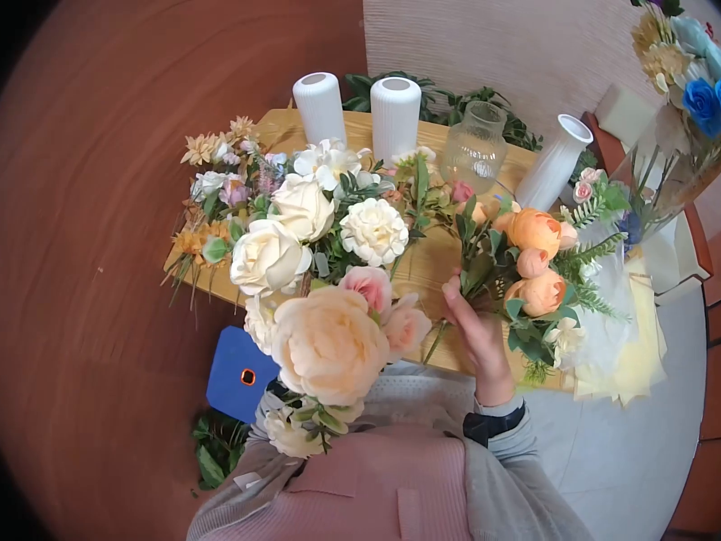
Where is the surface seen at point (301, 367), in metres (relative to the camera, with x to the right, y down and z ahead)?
(-0.030, 0.048, 0.131)

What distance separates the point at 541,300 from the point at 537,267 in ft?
0.096

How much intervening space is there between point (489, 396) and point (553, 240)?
0.753 ft

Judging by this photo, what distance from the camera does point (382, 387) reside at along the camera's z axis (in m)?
0.614

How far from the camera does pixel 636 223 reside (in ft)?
1.446

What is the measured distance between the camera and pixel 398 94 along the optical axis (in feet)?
1.426

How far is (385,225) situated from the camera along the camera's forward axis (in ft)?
0.542

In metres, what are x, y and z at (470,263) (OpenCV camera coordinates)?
(0.125, -0.008, 0.300)

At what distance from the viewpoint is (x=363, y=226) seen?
0.165m

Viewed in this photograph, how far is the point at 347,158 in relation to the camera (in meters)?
0.196

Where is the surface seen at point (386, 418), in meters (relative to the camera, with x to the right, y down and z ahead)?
(0.046, 0.284, 0.475)

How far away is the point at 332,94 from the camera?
1.553ft

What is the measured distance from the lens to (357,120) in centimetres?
70.5

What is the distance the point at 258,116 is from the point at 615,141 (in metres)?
1.868

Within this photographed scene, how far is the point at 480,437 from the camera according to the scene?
29.9 cm

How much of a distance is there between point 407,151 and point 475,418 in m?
0.506

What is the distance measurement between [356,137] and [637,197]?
780mm

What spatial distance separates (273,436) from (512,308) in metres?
0.188
